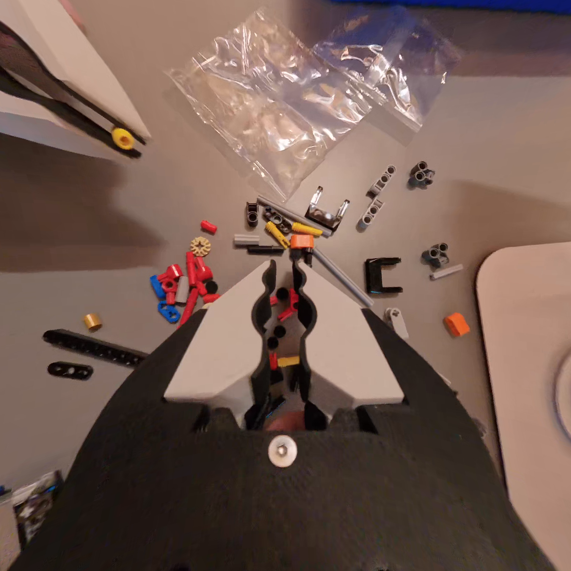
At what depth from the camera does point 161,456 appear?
0.048 m

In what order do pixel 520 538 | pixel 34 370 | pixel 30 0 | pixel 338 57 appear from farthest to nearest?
1. pixel 338 57
2. pixel 34 370
3. pixel 30 0
4. pixel 520 538

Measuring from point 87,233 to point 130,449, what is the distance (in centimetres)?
15.4

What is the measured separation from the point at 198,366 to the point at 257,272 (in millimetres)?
57

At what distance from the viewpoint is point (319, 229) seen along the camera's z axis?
0.537 feet

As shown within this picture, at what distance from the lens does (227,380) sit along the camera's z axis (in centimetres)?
6.7

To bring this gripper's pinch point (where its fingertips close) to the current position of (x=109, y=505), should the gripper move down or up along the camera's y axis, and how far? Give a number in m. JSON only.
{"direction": "down", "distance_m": 0.053}

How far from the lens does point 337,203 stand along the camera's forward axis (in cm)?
17.0

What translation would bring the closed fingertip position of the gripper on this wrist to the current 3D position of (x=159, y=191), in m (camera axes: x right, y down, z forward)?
(-0.084, -0.048, 0.007)

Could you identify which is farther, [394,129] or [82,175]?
[394,129]

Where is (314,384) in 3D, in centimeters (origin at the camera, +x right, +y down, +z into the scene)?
(0.9, 2.9, 7.1)

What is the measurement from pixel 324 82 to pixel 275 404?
0.226 meters

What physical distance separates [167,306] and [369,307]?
134 millimetres

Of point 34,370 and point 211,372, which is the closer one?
point 211,372

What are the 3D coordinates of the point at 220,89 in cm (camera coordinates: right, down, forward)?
(-4.5, -13.7, 16.7)

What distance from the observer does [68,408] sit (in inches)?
5.71

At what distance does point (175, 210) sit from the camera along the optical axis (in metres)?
0.160

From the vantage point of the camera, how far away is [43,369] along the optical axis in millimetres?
145

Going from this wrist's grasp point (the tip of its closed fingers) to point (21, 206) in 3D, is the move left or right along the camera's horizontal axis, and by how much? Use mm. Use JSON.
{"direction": "left", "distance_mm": 167}

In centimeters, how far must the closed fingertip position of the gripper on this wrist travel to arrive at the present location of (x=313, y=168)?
7.3

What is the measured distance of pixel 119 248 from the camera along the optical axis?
0.155 m

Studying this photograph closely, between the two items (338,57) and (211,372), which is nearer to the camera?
(211,372)

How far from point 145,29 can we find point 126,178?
0.354 ft

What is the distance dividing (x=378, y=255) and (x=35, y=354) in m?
0.228

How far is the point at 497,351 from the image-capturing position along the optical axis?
0.552 feet

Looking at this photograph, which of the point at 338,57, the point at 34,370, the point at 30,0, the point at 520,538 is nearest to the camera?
the point at 520,538

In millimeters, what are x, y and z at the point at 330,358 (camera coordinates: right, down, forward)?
(14, 23, 74)
